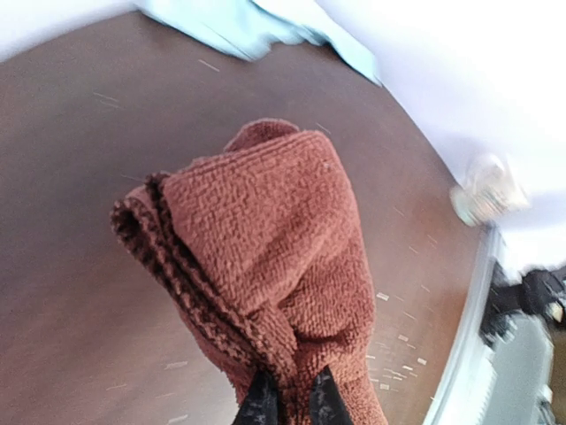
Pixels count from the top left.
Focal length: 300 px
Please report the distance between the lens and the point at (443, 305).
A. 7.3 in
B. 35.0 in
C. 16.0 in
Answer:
C
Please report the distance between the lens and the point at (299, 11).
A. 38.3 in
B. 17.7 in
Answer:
B
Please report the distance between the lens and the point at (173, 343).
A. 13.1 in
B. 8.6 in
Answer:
B
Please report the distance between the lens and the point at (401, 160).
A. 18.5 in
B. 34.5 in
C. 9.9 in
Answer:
A
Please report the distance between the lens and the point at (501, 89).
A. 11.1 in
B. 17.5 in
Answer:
B
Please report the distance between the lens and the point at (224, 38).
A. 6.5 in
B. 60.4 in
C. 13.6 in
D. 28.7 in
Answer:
C
